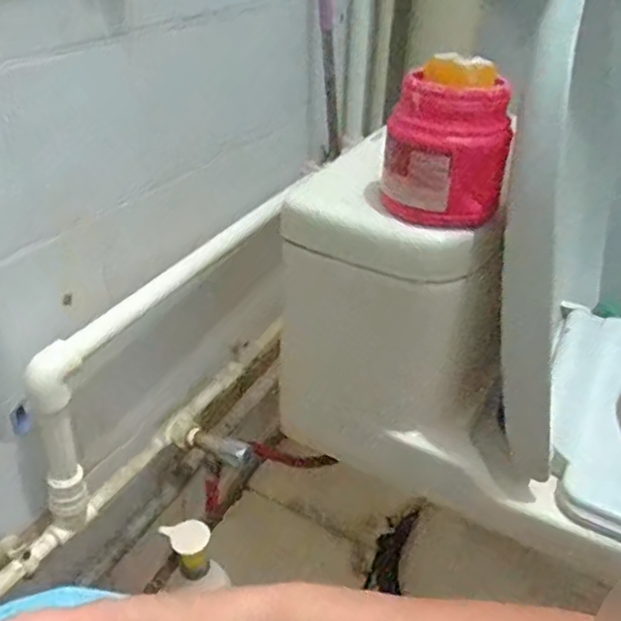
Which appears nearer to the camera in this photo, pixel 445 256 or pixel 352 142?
pixel 445 256

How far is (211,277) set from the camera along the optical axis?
0.665 meters

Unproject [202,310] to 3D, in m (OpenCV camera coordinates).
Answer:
(-0.118, -0.001, 0.696)

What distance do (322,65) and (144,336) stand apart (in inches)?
17.20

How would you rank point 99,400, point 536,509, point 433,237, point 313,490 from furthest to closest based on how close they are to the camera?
1. point 313,490
2. point 99,400
3. point 536,509
4. point 433,237

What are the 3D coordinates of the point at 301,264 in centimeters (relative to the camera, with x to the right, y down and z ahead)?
(-0.9, -4.3, 60.2)

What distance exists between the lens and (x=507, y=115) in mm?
512

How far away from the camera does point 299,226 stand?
22.41 inches

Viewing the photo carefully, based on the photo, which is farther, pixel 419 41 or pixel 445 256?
pixel 419 41

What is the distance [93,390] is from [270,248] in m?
0.321

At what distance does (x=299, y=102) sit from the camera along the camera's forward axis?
93.0 cm

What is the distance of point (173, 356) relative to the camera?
2.435 feet

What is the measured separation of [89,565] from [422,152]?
634 millimetres

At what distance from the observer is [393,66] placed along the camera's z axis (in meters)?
1.086

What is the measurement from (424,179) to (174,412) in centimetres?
44.3

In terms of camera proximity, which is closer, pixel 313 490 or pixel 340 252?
pixel 340 252

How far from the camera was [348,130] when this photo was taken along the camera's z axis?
41.25 inches

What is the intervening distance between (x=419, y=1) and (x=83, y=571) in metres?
1.085

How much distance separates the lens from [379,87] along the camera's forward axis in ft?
3.451

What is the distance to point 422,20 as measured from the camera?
1169mm

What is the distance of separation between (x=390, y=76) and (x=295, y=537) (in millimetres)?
783

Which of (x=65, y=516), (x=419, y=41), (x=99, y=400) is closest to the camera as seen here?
(x=65, y=516)

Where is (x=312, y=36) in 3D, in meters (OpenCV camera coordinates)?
(0.003, -0.362, 0.842)
